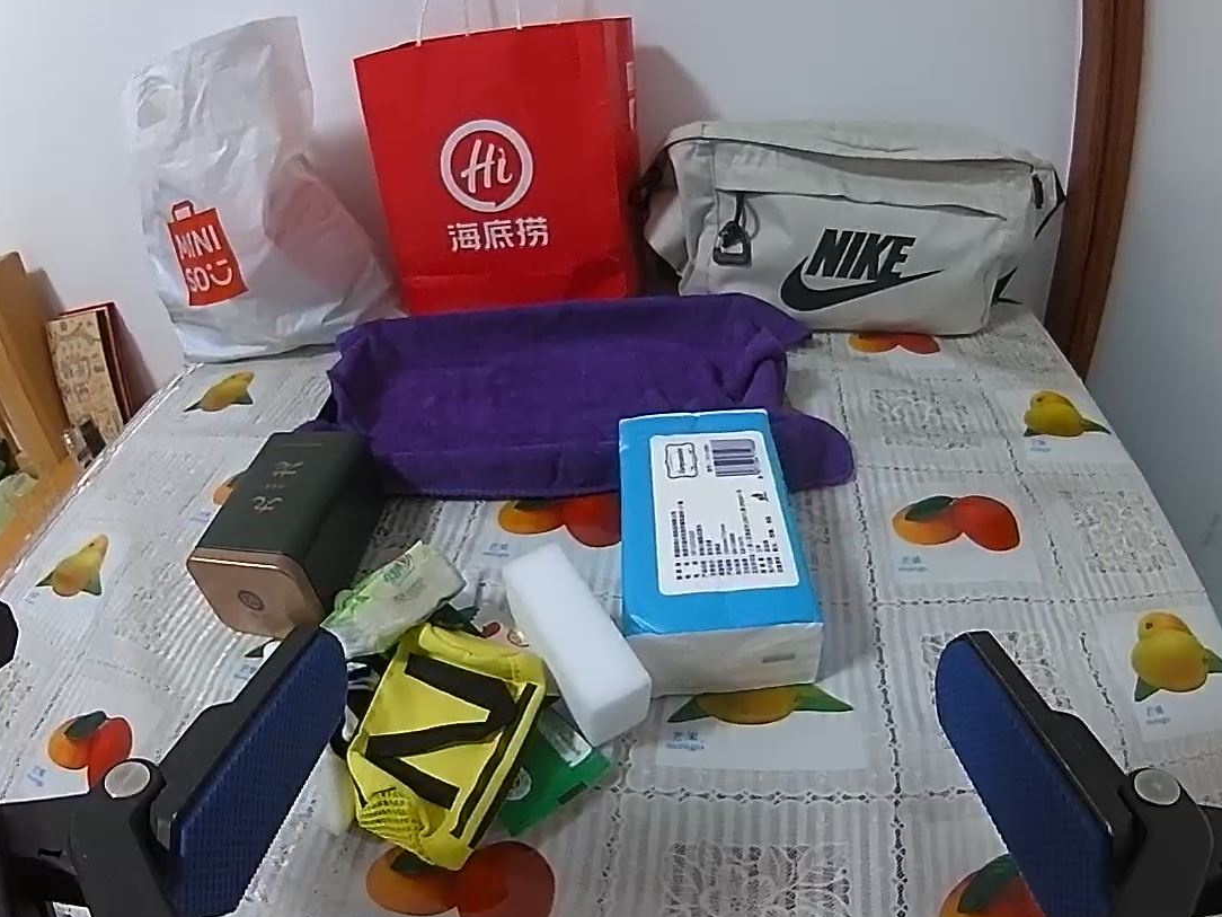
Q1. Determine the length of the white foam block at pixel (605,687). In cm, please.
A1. around 8.7cm

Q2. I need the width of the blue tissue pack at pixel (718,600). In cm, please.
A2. Roughly 8.6cm.

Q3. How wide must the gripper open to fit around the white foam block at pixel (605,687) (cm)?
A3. Approximately 3.2cm.

